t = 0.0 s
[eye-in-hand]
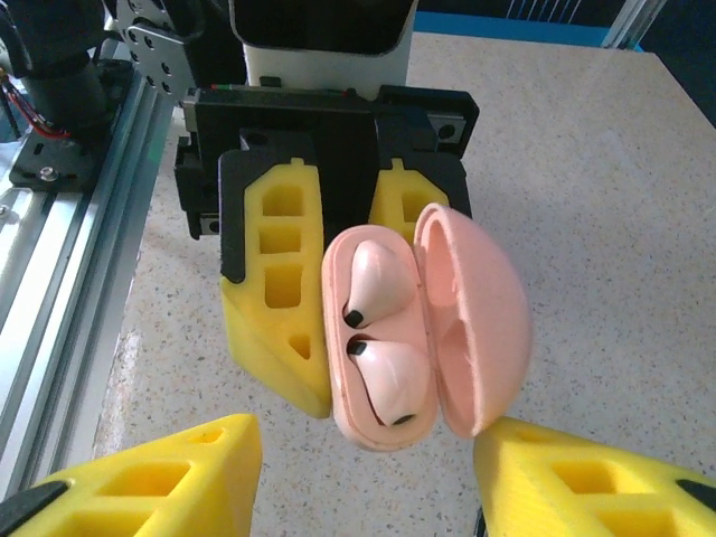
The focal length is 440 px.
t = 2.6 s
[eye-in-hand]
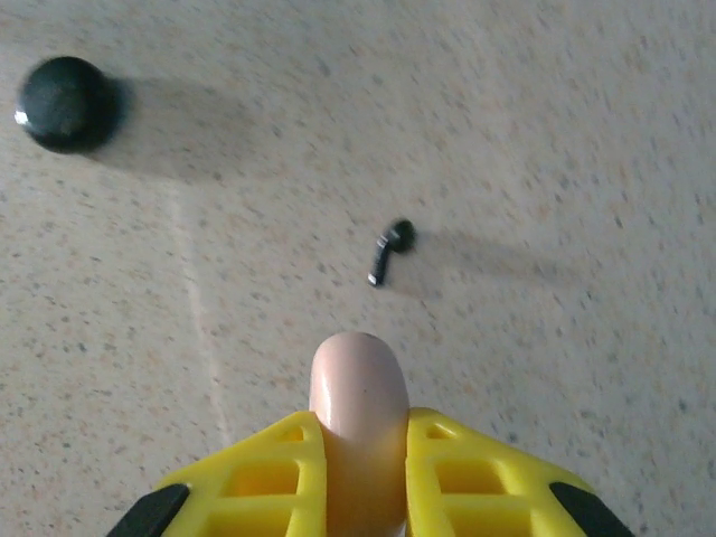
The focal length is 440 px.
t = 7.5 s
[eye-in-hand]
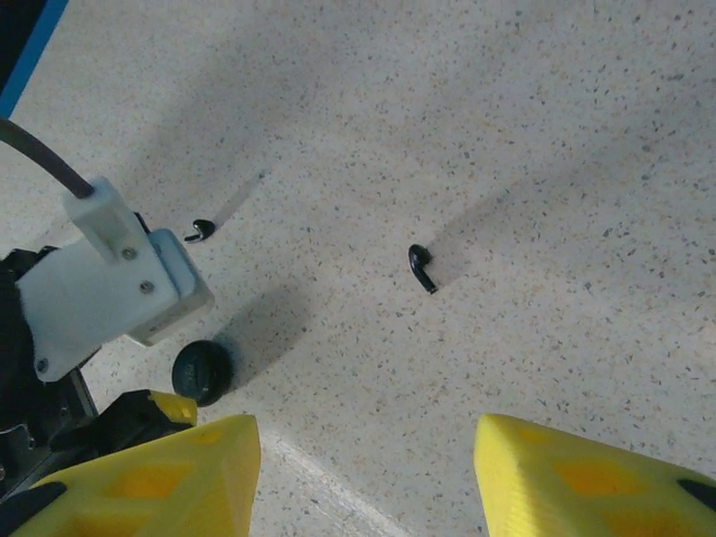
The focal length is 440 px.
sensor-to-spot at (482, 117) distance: 28.9 centimetres
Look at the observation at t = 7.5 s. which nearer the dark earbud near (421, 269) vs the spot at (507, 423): the spot at (507, 423)
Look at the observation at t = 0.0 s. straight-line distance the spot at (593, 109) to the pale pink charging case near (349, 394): 63.6 centimetres
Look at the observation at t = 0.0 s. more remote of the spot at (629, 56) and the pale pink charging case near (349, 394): the spot at (629, 56)
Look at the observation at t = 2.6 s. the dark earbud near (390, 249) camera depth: 19.6 centimetres
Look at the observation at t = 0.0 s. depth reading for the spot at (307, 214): 11.3 centimetres
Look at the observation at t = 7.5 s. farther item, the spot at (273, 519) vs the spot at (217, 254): the spot at (217, 254)
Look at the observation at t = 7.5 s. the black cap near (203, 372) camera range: 31.6 centimetres
